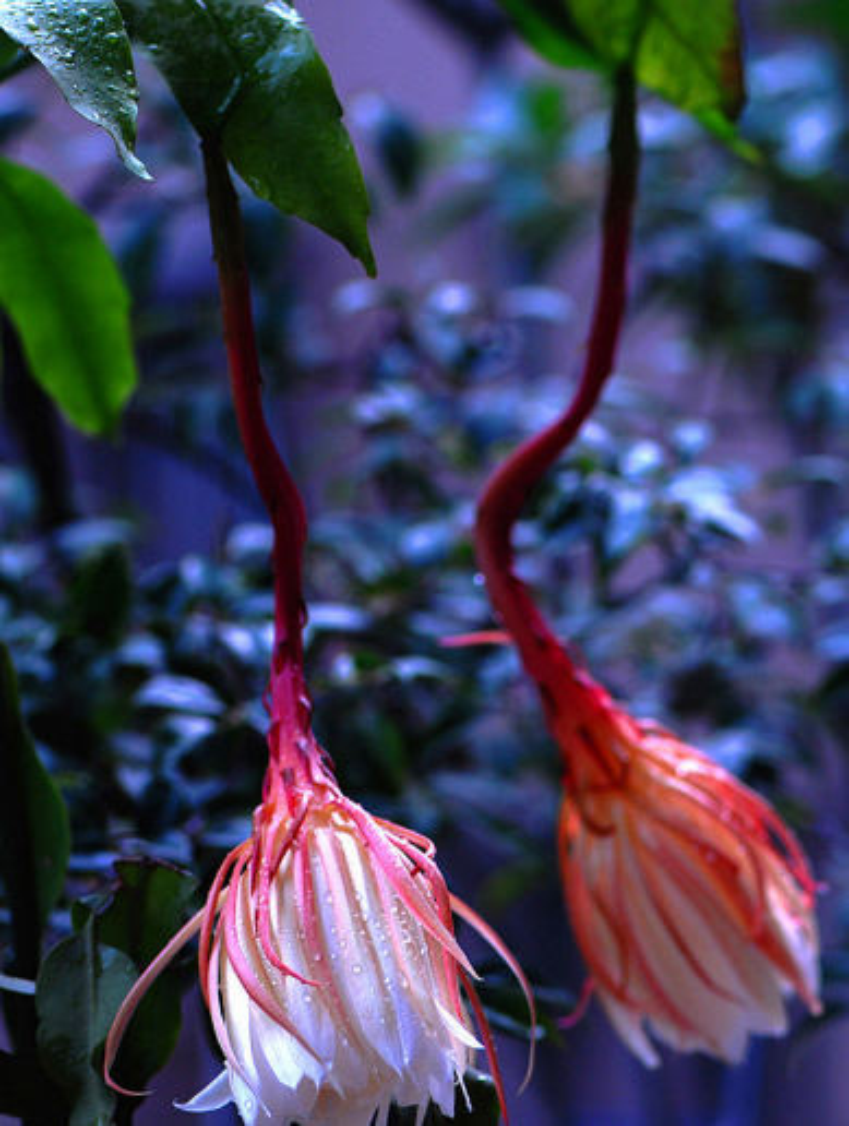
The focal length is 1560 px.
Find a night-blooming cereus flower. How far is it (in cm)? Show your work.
Position in the image: (335, 963)
Edges: (313, 745), (356, 1124)
Size in pixels = sqrt((356 - 313)^2 + (1124 - 745)^2) = 381 px
Real size: about 8.4 cm
Distance from the camera = focal length * real size / size in pixels = 1560 * 8.4 / 381 = 34.4 cm
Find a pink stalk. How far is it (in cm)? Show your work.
Position in the image: (577, 411)
Edges: (529, 673), (629, 70)
Size in pixels = sqrt((629 - 529)^2 + (673 - 70)^2) = 611 px
Real size: about 16.9 cm
Distance from the camera = focal length * real size / size in pixels = 1560 * 16.9 / 611 = 43.1 cm
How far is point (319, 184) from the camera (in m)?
0.339
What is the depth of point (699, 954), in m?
0.419
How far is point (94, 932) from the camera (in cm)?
37.4
